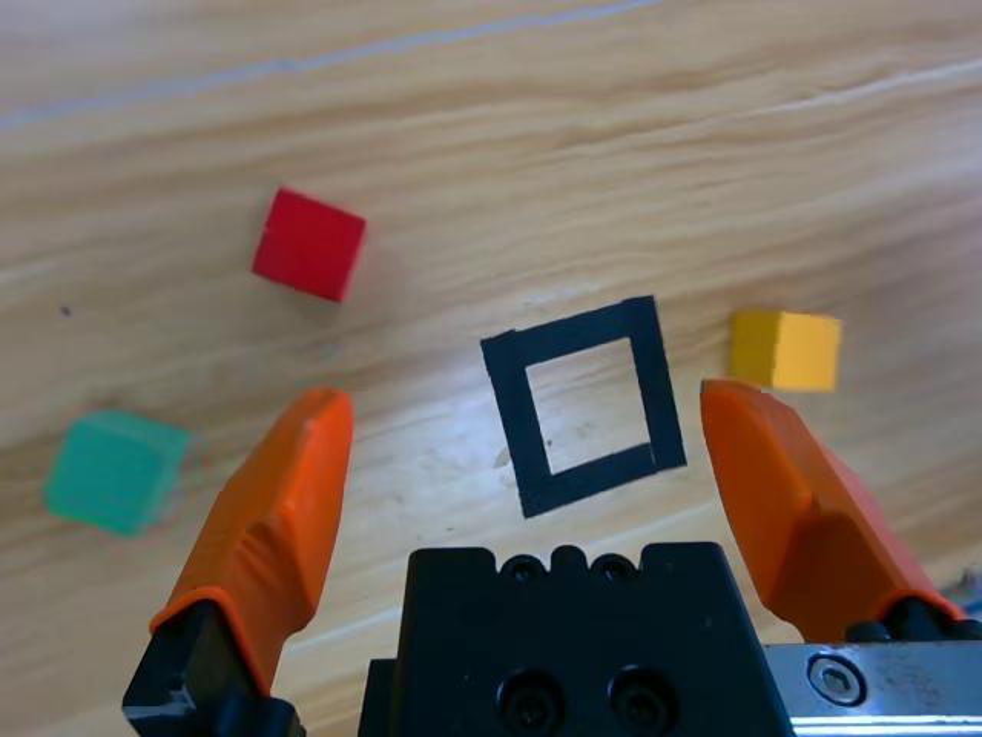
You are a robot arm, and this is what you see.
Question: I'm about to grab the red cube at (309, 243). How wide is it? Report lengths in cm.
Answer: about 4.1 cm

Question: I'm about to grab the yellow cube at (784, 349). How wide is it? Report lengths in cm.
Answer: about 4.0 cm

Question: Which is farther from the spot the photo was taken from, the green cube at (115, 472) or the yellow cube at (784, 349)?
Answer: the yellow cube

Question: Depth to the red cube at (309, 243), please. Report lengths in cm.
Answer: about 26.2 cm

